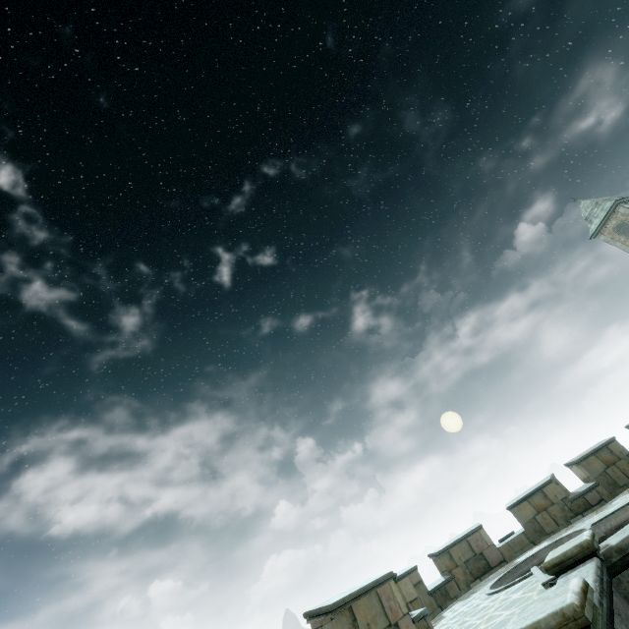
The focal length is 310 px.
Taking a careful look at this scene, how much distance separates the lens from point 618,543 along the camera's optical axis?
17.2 feet

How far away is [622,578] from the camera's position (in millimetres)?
5094

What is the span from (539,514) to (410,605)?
6341 mm

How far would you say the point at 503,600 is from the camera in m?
7.07

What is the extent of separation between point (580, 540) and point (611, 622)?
211 cm

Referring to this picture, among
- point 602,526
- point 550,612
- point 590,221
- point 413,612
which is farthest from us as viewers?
point 590,221

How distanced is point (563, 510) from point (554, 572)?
9201 mm

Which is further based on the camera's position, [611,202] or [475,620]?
[611,202]

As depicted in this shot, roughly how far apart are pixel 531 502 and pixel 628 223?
1864 inches

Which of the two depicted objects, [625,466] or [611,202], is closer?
[625,466]

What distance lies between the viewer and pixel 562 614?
118 inches

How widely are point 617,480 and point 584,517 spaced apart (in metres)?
1.98

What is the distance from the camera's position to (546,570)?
17.6ft

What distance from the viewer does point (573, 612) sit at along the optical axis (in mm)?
2945

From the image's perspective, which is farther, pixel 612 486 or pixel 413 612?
pixel 612 486

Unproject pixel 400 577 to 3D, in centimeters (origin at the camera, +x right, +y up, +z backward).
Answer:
(302, -925, -1106)

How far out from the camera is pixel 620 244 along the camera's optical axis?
139 feet

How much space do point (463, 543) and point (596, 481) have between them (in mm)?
5583

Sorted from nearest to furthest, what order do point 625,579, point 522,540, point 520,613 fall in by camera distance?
point 520,613 < point 625,579 < point 522,540

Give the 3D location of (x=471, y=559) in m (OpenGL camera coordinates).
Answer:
(6.26, -9.79, -12.55)

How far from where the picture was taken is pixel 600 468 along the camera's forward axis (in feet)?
39.8

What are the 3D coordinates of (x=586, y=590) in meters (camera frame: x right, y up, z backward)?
(2.92, -2.96, -3.38)

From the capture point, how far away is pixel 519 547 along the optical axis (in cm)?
1244
